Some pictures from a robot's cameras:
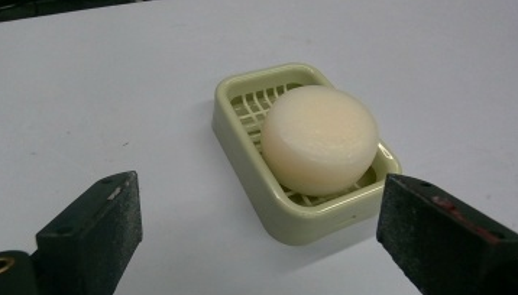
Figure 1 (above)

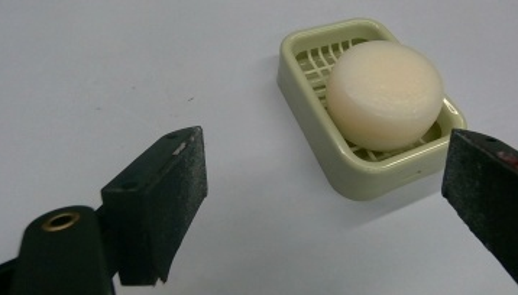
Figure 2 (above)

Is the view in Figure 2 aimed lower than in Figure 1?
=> Yes.
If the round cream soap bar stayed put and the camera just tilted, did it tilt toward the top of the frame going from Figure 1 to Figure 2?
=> No.
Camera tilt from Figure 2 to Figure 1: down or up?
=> Up.
